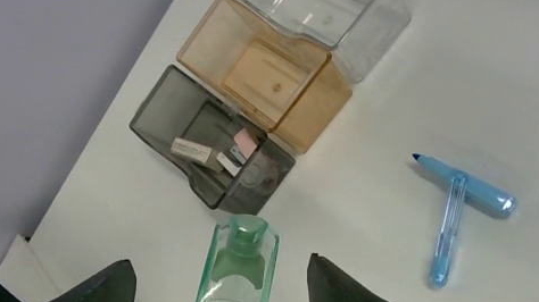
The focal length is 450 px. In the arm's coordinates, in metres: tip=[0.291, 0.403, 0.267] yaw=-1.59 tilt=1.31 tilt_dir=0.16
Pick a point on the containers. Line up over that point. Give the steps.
Containers: at (263, 82)
Spot straight below the gripper: (257, 280)
Gap right in the picture ≈ -0.103 m
Gap up in the picture ≈ 0.260 m
Picture right, in the arm's axes = (cos(yaw), sin(yaw)) = (cos(-1.59), sin(-1.59)) = (-0.019, -1.000)
Picture up, in the arm's axes = (-sin(yaw), cos(yaw)) = (1.000, -0.019)
Move = gap right × picture right + gap up × picture up = -0.103 × (-0.019, -1.000) + 0.260 × (1.000, -0.019) = (0.262, 0.098) m
Target = tip + move = (0.291, 0.403) + (0.262, 0.098) = (0.553, 0.501) m
Length of the move = √(0.262² + 0.098²) = 0.280 m
Lined up to begin with (within 0.02 m)? 0.280 ≥ 0.02, so no
